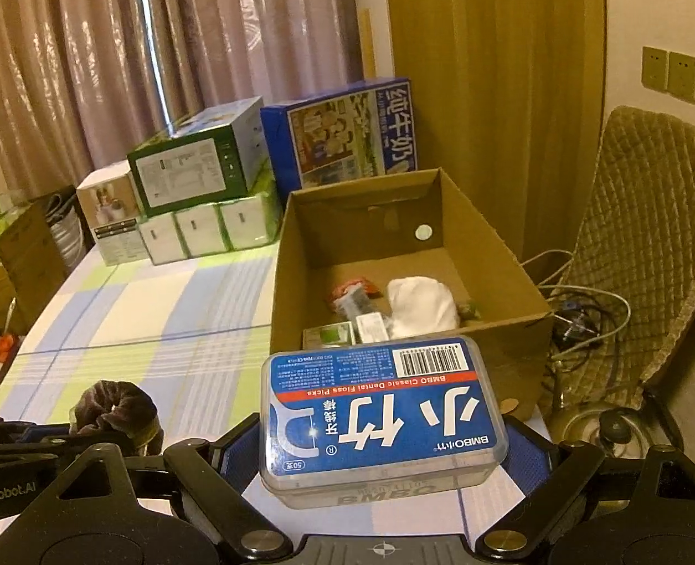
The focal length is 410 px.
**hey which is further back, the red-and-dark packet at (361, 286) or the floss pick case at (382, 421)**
The red-and-dark packet

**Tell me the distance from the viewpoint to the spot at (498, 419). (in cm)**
11.8 cm

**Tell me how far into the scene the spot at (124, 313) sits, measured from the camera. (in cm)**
63.3 cm

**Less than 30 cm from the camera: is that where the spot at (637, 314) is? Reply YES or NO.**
NO

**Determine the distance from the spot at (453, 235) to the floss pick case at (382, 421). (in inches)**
18.7 in

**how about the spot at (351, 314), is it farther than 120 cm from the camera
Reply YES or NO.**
NO

